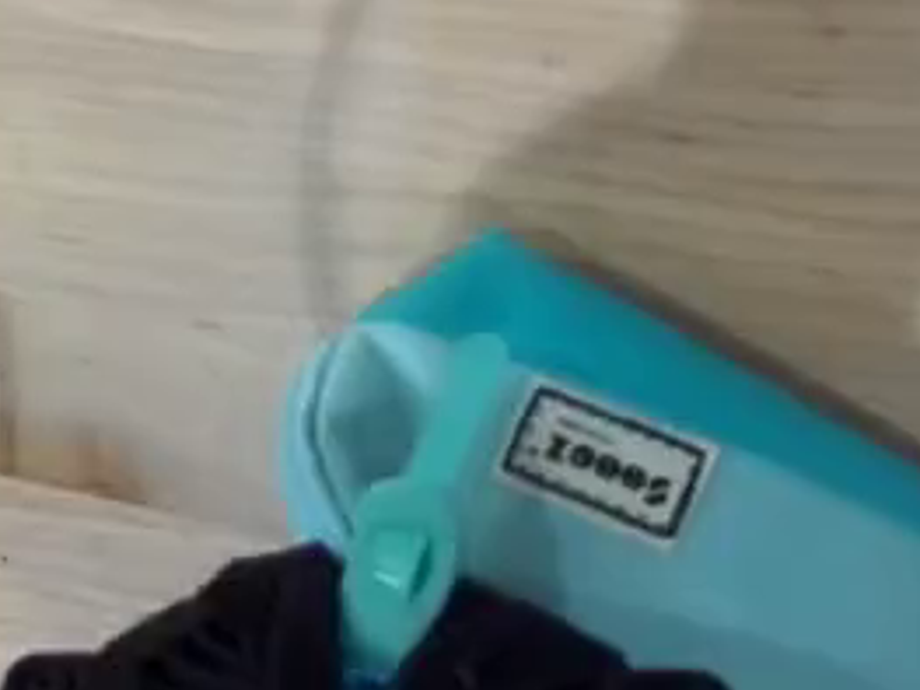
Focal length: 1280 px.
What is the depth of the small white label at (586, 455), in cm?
21.0
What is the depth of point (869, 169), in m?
0.239
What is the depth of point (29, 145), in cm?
28.0
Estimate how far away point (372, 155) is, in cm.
26.2
